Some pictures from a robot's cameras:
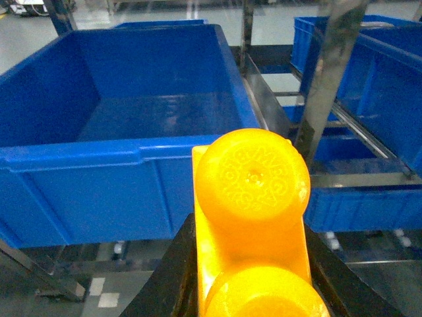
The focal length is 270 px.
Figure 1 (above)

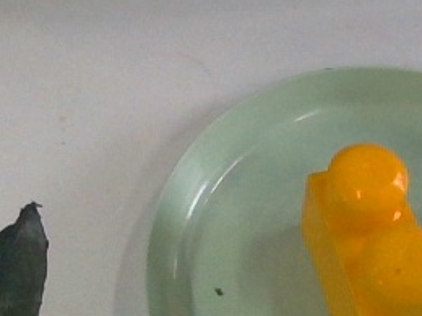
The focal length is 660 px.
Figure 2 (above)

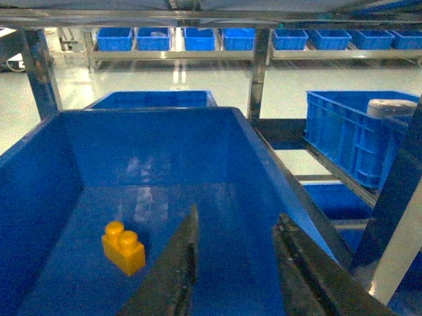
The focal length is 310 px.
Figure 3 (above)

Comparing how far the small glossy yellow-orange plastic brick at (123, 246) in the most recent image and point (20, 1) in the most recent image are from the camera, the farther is the small glossy yellow-orange plastic brick at (123, 246) in the most recent image.
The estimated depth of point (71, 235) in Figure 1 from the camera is 345 millimetres.
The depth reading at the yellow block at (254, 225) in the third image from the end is 63 millimetres.
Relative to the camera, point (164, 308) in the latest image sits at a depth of 64 millimetres.
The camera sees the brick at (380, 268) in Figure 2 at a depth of 192 millimetres.
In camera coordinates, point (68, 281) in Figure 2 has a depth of 260 millimetres.
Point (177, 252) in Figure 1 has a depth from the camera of 71 millimetres.
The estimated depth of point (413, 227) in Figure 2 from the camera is 198 millimetres.
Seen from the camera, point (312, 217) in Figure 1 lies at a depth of 732 millimetres.
